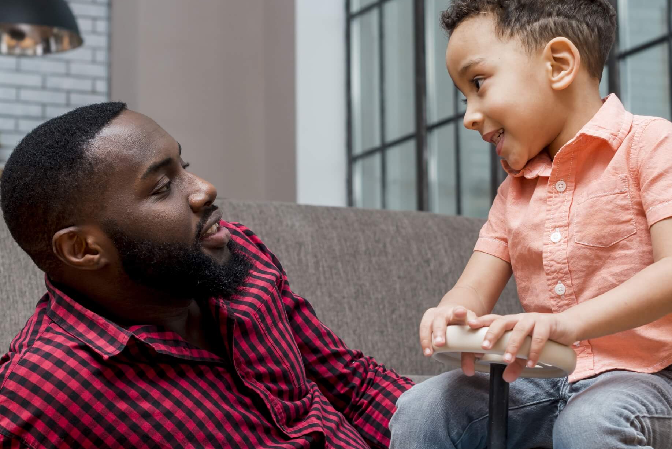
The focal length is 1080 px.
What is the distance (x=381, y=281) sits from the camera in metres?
2.33

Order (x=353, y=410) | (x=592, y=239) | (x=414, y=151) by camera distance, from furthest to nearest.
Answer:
1. (x=414, y=151)
2. (x=353, y=410)
3. (x=592, y=239)

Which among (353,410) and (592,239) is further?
(353,410)

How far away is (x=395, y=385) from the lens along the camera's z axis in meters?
1.60

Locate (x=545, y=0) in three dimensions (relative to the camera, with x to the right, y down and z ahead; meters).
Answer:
(0.24, -0.25, 1.22)

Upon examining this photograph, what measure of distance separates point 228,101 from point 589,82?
4.41 metres

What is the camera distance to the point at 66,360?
122cm

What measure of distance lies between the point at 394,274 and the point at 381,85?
3051mm

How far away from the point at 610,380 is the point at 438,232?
1.32 metres

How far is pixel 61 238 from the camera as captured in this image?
132cm

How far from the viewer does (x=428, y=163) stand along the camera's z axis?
4.97m

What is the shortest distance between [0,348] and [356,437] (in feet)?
2.74

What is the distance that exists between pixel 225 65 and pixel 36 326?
437cm

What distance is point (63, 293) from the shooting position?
1.32m

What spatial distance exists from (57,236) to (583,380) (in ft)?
2.11

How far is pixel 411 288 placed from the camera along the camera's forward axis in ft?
7.72

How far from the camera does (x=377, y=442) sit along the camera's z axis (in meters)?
1.55

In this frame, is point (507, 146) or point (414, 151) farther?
point (414, 151)

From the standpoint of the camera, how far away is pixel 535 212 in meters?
1.24

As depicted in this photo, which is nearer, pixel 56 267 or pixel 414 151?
pixel 56 267

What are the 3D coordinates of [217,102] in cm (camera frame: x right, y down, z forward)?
(-60, -62, 551)

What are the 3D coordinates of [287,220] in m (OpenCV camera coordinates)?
(-0.10, -0.01, 2.34)

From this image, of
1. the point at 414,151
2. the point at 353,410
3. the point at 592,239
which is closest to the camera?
the point at 592,239
